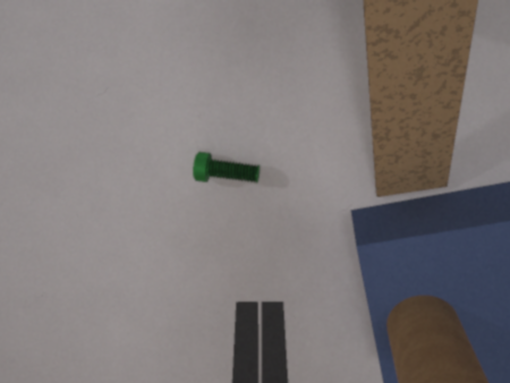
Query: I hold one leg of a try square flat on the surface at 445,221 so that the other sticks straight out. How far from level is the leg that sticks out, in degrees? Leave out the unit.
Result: 0
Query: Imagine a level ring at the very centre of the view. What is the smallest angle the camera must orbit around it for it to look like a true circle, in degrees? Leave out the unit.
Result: 21
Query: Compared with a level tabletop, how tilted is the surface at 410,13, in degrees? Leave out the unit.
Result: 37
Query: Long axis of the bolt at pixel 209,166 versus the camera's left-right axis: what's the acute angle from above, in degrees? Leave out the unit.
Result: 5
